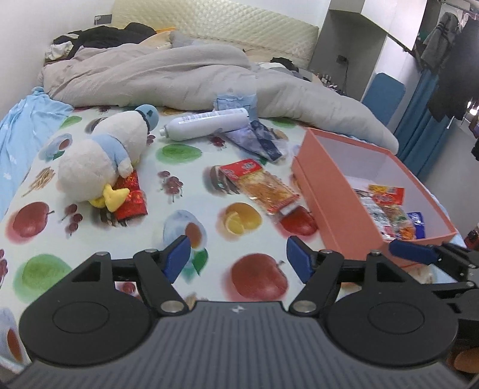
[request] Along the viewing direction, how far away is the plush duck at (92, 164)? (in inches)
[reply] 10.8
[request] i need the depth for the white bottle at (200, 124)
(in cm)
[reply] 52.2
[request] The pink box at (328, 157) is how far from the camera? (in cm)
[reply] 40.5
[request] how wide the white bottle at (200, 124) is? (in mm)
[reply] 56
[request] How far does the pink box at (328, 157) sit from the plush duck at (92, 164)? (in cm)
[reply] 40.7
